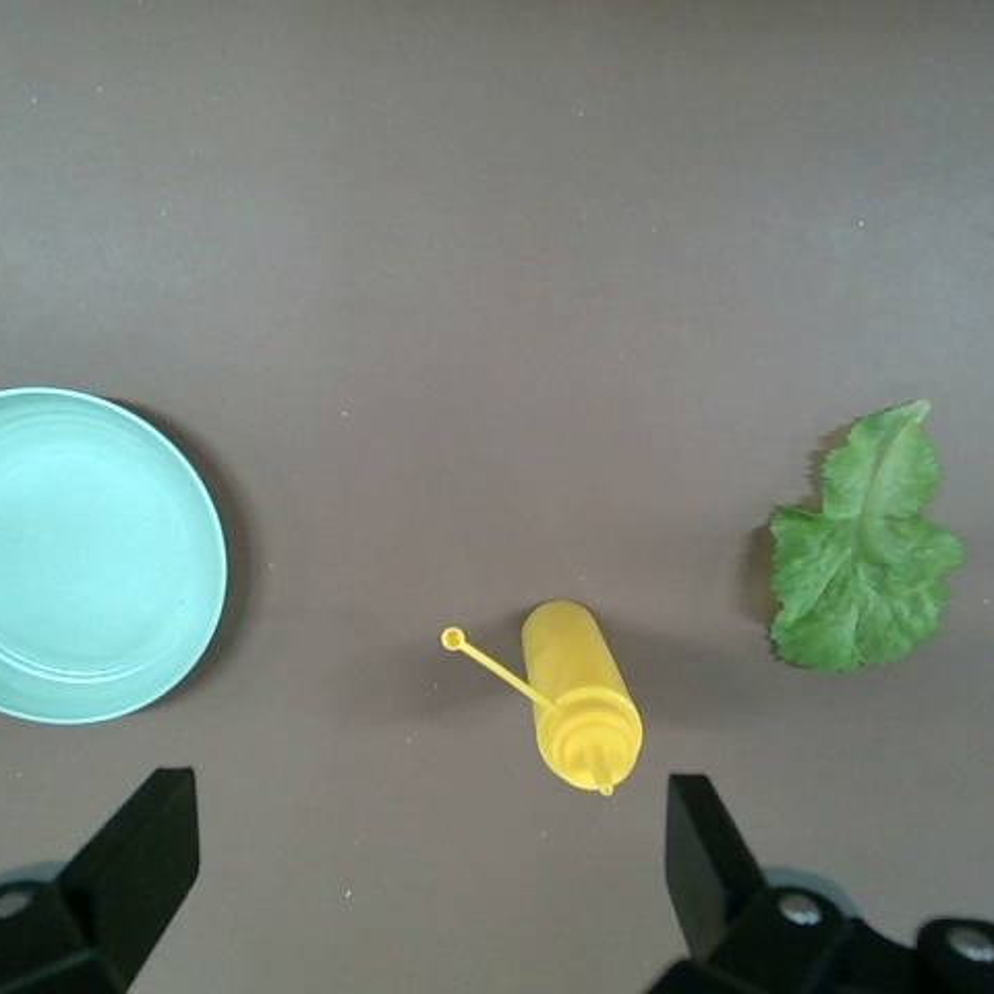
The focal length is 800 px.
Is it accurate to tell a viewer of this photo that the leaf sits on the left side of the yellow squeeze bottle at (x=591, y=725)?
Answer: No
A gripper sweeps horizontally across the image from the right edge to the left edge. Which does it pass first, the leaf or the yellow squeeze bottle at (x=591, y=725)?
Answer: The leaf
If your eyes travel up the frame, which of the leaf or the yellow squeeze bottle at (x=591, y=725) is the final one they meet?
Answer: The leaf
